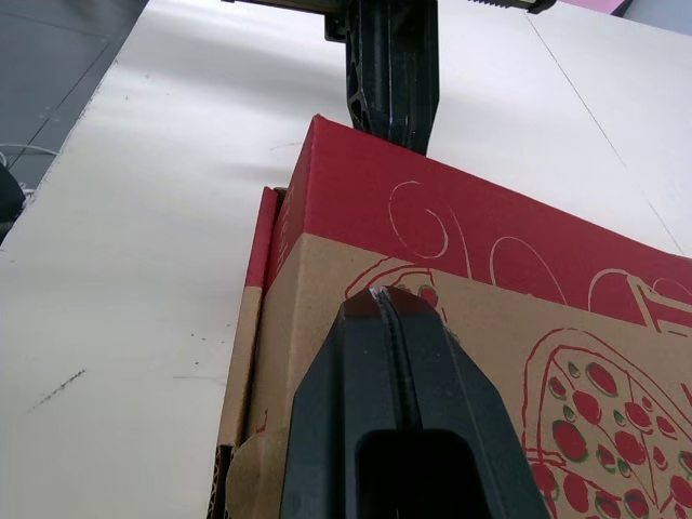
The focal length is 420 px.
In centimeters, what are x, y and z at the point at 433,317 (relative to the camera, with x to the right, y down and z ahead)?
(1.6, 1.0, 7.7)

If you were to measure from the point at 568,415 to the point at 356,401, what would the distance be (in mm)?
85

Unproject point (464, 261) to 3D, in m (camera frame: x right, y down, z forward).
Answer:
(0.036, 0.000, 0.130)

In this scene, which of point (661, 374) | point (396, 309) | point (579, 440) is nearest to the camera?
point (396, 309)

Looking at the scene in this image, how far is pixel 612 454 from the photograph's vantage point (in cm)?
11.6

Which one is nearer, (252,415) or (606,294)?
(252,415)

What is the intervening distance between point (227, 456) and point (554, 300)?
0.361 feet

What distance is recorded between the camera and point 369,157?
13.2 centimetres

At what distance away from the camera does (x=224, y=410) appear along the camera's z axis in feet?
0.338

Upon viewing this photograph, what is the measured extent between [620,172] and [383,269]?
0.926 ft

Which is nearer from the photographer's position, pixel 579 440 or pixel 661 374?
pixel 579 440

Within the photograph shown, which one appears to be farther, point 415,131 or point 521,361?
point 415,131

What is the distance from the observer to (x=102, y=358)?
0.151 metres

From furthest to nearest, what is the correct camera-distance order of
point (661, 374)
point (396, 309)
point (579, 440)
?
point (661, 374), point (579, 440), point (396, 309)

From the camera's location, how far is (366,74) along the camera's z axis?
14.2cm

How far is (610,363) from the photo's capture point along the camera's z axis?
0.443 ft

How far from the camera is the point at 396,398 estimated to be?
62mm

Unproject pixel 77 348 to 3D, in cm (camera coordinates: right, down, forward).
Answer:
(-9.7, 3.1, 15.1)

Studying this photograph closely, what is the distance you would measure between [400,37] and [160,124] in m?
0.154

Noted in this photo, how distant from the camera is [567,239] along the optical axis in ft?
0.532

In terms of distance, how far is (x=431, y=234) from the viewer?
0.427 feet

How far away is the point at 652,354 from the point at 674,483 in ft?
0.143

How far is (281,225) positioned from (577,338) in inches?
3.99
